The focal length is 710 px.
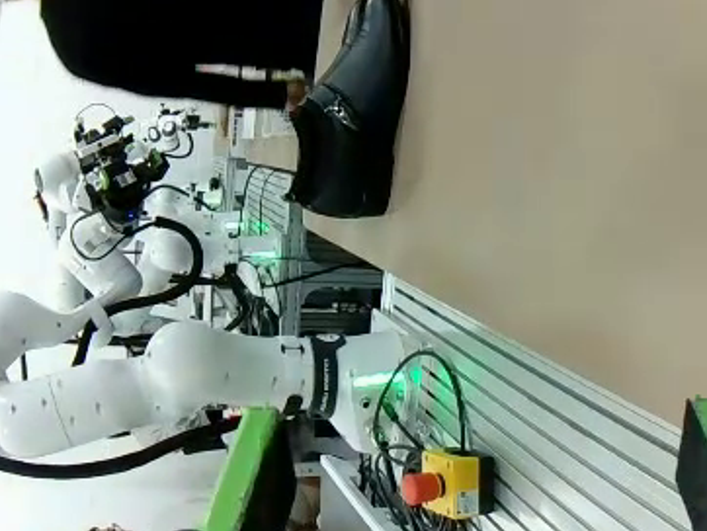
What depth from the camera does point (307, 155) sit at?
80.2cm

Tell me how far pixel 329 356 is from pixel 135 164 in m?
0.502

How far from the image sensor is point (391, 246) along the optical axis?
2.538 feet

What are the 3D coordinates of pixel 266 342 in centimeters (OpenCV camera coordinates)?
(-12.9, 11.3, 103.2)

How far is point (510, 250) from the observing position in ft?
1.702

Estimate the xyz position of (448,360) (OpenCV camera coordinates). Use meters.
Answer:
(0.125, 0.128, 0.940)

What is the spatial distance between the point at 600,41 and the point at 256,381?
2.380 feet

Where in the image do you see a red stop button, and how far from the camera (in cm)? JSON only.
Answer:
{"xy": [444, 481], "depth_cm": 80.0}

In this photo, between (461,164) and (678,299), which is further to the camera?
(461,164)

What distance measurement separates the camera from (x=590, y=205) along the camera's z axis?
0.422m

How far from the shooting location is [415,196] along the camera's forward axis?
0.712 metres

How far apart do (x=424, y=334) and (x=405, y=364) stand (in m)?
0.051

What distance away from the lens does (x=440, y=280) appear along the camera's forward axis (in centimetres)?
64.5

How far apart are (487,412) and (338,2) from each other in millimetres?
664

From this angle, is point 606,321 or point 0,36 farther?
point 0,36

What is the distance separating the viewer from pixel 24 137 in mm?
4496

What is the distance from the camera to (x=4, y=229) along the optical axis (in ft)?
14.672

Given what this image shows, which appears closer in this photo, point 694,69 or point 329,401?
point 694,69
